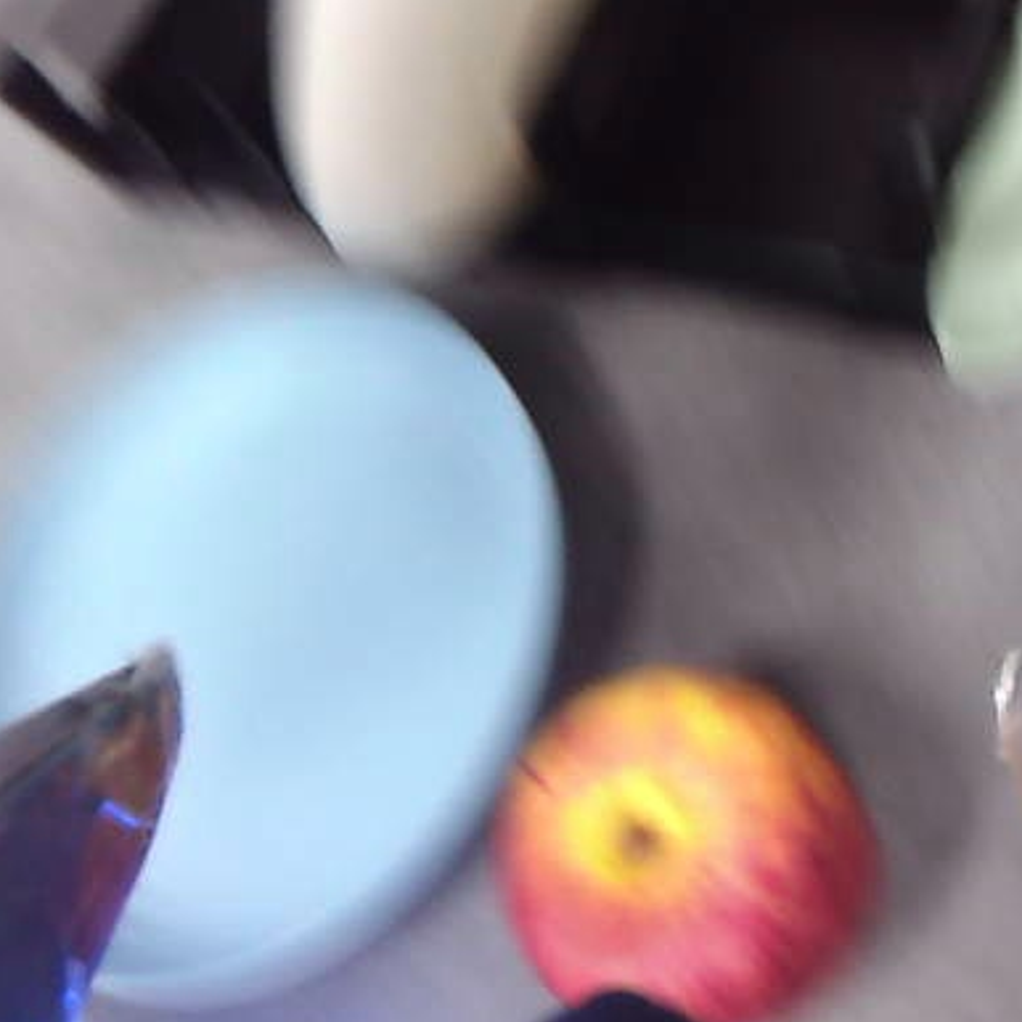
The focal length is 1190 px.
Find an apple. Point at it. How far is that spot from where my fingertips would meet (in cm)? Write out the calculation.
Where the fingertips would meet: at (599, 684), depth ≈ 13.4 cm
Apple: at (689, 853), depth ≈ 22.3 cm
Forward = object depth - fingertip depth = 22.3 - 13.4 = 8.9 cm
Right of the fingertips ≈ 1.7 cm
Down from the fingertips ≈ 4.9 cm
Total distance = √(forward² + right² + down²) = √(8.9² + 1.7² + 4.9²) = 10.3 cm
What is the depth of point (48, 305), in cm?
44.3
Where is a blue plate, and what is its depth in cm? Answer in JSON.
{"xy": [300, 496], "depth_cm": 35.7}
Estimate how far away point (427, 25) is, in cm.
23.3
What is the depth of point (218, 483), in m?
0.371
